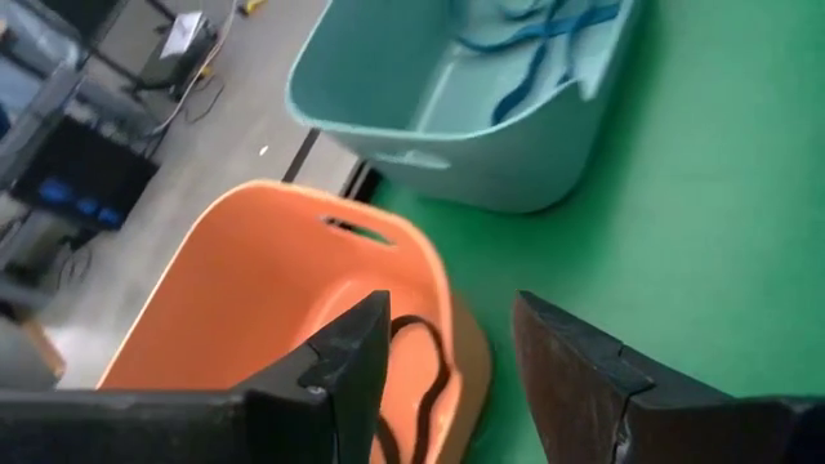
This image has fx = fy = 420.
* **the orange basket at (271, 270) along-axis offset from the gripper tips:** 6.8 in
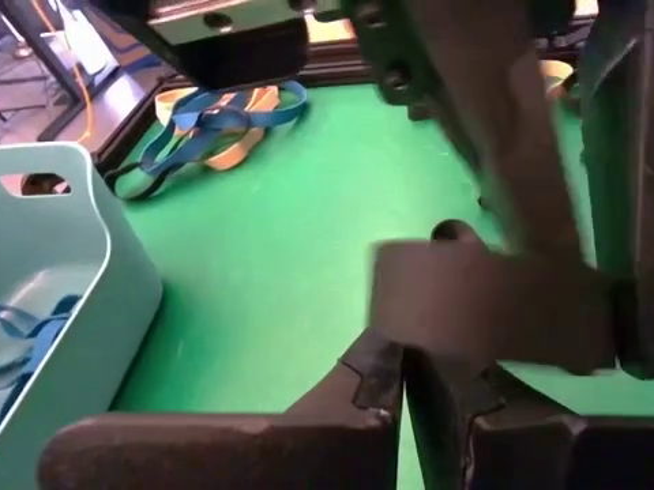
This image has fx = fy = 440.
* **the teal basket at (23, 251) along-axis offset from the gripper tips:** 9.3 in
